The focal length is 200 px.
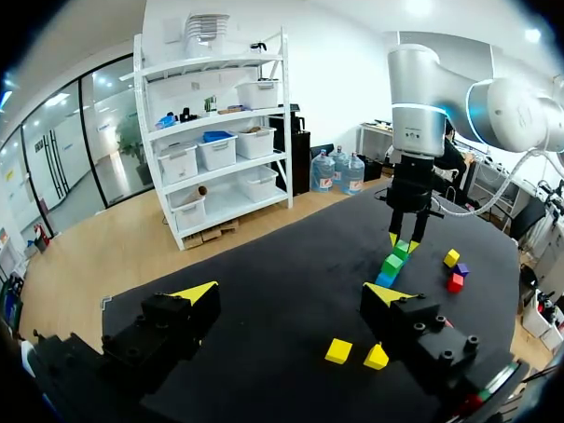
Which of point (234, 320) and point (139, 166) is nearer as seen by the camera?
point (234, 320)

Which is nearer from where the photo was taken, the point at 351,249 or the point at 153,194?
the point at 351,249

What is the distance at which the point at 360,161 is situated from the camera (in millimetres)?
1937

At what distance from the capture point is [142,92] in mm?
846

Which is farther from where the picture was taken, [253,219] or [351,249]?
[253,219]

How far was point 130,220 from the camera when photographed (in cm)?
184.1

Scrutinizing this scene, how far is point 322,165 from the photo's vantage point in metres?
2.033

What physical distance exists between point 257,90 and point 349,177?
51.09 inches

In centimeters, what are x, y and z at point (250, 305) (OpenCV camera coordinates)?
(-5.9, 17.0, 32.7)

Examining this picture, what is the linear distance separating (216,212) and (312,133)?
58.14 inches

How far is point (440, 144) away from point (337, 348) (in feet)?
1.133

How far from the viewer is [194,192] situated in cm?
140.9

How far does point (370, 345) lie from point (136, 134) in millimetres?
3119

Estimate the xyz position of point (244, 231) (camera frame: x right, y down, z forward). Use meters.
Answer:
(-0.320, 0.171, 1.658)

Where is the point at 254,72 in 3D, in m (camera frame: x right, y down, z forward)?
(-0.282, -1.340, 1.531)

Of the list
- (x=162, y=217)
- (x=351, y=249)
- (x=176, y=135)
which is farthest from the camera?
(x=162, y=217)

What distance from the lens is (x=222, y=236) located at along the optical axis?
5.305 ft

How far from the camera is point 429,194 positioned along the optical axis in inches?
10.04

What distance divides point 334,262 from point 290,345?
0.207 meters

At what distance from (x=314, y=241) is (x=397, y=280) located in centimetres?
21.9

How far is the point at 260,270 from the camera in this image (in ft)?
1.308

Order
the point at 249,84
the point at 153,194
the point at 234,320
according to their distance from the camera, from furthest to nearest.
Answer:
the point at 153,194, the point at 249,84, the point at 234,320

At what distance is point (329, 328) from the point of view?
279mm
